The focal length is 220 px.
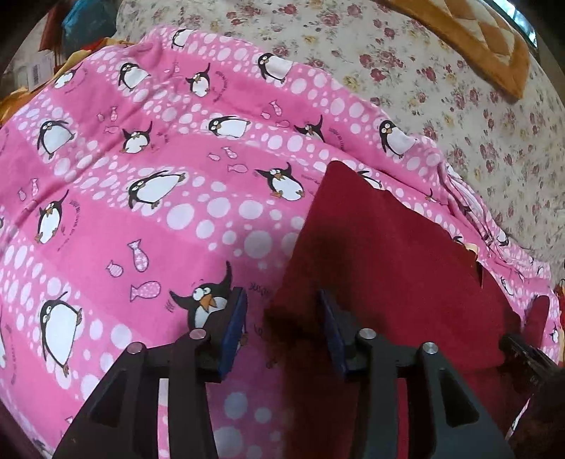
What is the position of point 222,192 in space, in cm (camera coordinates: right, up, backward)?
(-4.9, 3.7, -17.3)

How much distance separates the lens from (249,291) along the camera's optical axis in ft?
0.425

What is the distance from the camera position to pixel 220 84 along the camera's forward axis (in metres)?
0.247

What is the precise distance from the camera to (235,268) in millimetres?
136

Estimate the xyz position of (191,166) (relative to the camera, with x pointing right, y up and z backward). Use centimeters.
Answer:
(-8.5, 6.5, -18.1)

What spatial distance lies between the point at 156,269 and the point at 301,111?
9.94 inches

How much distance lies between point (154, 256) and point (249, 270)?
0.211 ft

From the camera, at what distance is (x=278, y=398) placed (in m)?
0.095

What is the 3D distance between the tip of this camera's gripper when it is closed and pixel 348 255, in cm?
5.1

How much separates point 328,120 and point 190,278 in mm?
246

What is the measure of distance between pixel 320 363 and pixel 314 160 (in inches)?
8.78

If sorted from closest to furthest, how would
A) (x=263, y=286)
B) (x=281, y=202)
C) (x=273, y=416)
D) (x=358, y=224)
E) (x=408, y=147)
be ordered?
(x=273, y=416), (x=263, y=286), (x=358, y=224), (x=281, y=202), (x=408, y=147)

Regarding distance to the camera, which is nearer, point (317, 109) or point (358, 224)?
point (358, 224)

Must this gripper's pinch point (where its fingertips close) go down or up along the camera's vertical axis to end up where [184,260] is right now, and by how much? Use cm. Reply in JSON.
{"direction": "up", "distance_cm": 2.0}

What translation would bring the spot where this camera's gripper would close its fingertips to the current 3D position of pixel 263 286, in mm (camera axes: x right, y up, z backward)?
(-12, 4, -4)

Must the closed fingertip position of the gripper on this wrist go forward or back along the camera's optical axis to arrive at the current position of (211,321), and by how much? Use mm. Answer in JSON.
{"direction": "back", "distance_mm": 43}

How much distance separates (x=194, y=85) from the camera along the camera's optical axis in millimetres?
247

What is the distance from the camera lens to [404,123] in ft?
0.808

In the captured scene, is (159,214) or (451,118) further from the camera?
(451,118)

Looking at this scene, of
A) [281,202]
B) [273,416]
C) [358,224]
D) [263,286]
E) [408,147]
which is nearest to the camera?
[273,416]

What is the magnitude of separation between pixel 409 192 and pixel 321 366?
262mm

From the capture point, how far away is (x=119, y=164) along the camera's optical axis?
175 millimetres

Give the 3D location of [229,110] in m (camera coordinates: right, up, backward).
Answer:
(-0.074, 0.177, -0.261)

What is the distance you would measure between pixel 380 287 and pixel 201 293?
0.115 meters

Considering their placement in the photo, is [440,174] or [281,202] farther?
[440,174]

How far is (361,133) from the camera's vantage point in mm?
245

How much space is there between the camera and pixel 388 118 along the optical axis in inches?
8.76
